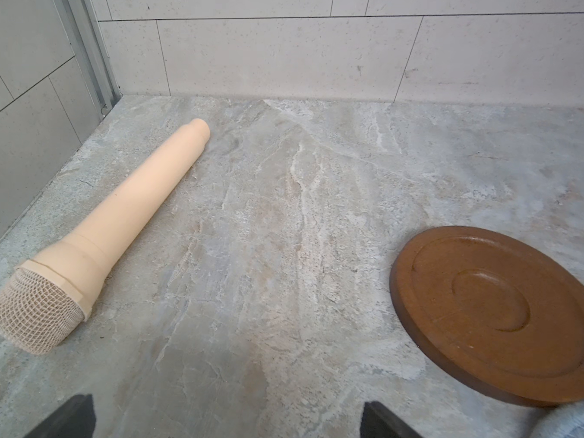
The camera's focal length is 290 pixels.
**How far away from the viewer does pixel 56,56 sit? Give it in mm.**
Estimated at 310 mm.

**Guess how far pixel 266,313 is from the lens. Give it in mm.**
Estimated at 183 mm.

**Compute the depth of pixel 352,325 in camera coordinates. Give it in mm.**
Close to 184 mm.

